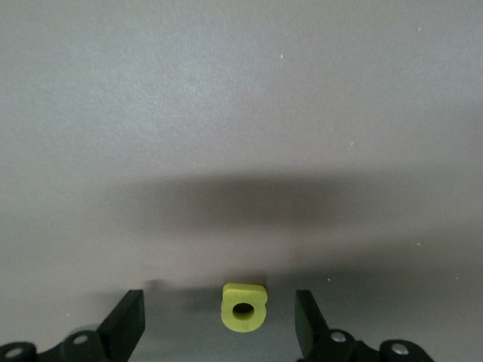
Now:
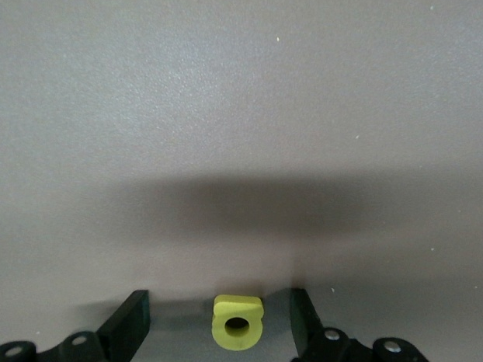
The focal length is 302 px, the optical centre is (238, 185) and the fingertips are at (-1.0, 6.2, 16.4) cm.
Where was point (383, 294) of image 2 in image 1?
[375, 283]
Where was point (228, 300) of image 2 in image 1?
[236, 287]
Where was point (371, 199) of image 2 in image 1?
[364, 198]
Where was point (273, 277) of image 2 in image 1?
[276, 267]
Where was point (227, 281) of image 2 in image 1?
[235, 271]
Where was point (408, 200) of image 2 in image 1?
[397, 199]
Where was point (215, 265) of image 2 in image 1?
[224, 256]
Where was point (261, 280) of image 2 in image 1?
[265, 270]
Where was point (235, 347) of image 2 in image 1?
[242, 329]
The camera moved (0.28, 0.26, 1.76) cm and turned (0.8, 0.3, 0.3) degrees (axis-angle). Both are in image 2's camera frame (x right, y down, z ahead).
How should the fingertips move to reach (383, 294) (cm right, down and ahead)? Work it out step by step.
In image 1: (375, 283)
Lens distortion: small
Without the rotation = (375, 283) rotated by (-0.8, -0.3, -0.3) degrees = (374, 287)
Parallax in x = 374 − 383 = -9 px, too small to triangulate
Depth ≈ 15.3 cm
Right of the camera = (x − centre x) × depth / focal length = (383 − 238) × 15.3 / 302 = 7.3 cm
Down from the camera = (y − centre y) × depth / focal length = (294 − 185) × 15.3 / 302 = 5.5 cm
From the fingertips = (right, down, depth) − fingertips = (7.3, 5.5, 15.3) − (-1.0, 6.2, 16.4) = (8.3, -0.7, -1.1) cm
Would the fingertips close on that exact spot? no
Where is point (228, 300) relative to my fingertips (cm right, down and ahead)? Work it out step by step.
In image 1: (236, 287)
Lens distortion: small
Without the rotation = (236, 287) rotated by (-0.8, -0.3, -0.3) degrees = (235, 292)
Parallax in y = 292 − 300 = -8 px, too small to triangulate
Depth ≈ 14.6 cm
Right of the camera = (x − centre x) × depth / focal length = (228 − 238) × 14.6 / 302 = -0.5 cm
Down from the camera = (y − centre y) × depth / focal length = (300 − 185) × 14.6 / 302 = 5.6 cm
From the fingertips = (right, down, depth) − fingertips = (-0.5, 5.6, 14.6) − (-1.0, 6.2, 16.4) = (0.5, -0.6, -1.8) cm
Would the fingertips close on that exact spot? yes
